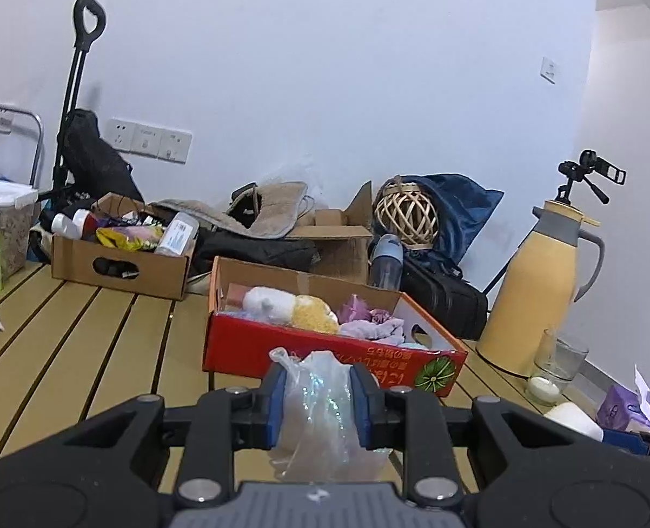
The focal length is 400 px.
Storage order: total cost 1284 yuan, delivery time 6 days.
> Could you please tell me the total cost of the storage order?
1284 yuan
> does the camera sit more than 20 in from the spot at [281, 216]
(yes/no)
yes
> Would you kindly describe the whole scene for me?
A black gripper holds a translucent plastic bag in front of a slatted, light wooden-looking surface. Behind it are open cardboard boxes filled with assorted items, along with dark bags, a tall pitcher and a clear glass. A plain pale wall with sockets forms the background.
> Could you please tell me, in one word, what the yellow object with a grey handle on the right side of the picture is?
Jug
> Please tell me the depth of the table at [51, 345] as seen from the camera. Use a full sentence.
The table at [51, 345] lies at roughly 14.3 in from the camera.
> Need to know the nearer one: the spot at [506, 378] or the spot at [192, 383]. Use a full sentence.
The nearer to the camera, of the spot at [506, 378] and the spot at [192, 383], is the spot at [192, 383].
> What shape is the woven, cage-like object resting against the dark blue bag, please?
Roughly round, like a ball
